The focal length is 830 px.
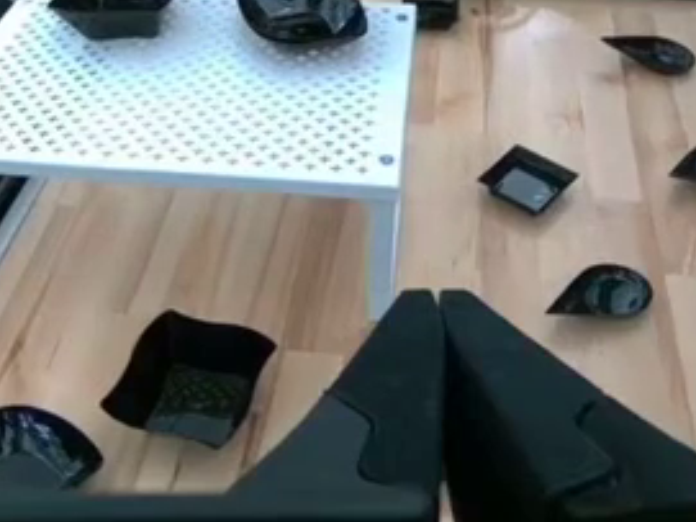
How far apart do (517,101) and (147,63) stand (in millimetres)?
363

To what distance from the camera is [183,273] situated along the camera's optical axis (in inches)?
25.11

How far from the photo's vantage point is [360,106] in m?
0.558

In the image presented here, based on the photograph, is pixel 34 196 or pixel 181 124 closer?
pixel 181 124

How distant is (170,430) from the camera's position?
1.706 ft

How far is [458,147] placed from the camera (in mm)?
741

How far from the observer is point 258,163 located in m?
0.519

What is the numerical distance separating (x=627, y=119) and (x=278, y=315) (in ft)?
1.282

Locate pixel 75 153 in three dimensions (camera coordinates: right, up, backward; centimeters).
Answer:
(-17.2, 6.9, -52.5)

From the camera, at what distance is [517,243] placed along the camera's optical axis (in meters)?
0.659

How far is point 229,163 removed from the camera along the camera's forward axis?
20.45 inches

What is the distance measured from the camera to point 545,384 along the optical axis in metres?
0.078

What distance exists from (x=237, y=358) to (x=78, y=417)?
0.109 m

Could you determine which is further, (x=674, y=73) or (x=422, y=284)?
(x=674, y=73)

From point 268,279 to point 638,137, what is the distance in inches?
14.51

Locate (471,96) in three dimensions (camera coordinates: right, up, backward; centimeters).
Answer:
(11.9, 16.0, -79.4)

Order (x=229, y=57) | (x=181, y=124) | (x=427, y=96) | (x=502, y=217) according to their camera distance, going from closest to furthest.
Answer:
1. (x=181, y=124)
2. (x=229, y=57)
3. (x=502, y=217)
4. (x=427, y=96)

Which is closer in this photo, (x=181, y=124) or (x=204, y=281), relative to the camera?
(x=181, y=124)

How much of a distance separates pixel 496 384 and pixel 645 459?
17mm

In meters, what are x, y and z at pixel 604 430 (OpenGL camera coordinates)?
(0.021, -0.014, -0.069)

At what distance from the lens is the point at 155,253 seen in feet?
2.135

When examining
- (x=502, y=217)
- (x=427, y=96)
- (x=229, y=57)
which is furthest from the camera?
(x=427, y=96)

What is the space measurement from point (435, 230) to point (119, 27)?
0.941 feet
